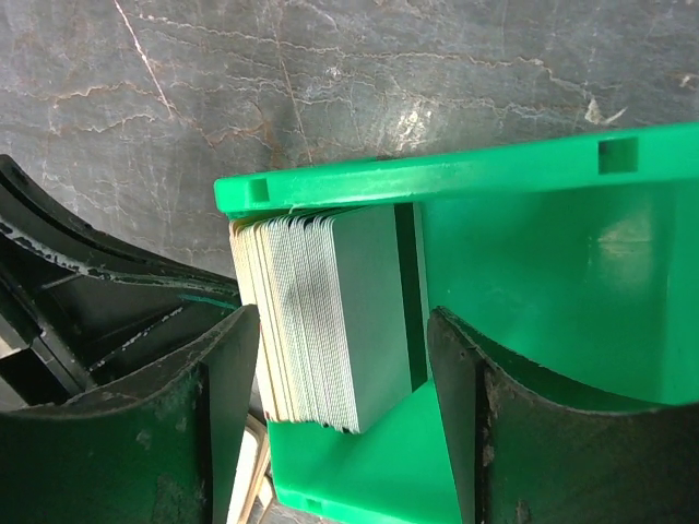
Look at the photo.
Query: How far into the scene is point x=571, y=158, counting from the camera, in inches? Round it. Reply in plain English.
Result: The estimated depth of point x=571, y=158 from the camera is 4 in.
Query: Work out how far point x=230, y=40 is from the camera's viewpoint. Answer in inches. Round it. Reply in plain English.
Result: The distance from the camera to point x=230, y=40 is 8 in.
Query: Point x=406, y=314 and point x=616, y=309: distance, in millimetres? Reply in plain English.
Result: Point x=616, y=309 lies at a distance from point x=406, y=314 of about 80 mm.
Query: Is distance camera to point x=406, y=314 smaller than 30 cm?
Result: yes
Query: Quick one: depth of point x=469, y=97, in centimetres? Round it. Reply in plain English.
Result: Point x=469, y=97 has a depth from the camera of 16 cm.
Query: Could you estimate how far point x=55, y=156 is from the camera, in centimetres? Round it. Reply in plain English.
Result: Point x=55, y=156 is at a depth of 29 cm.
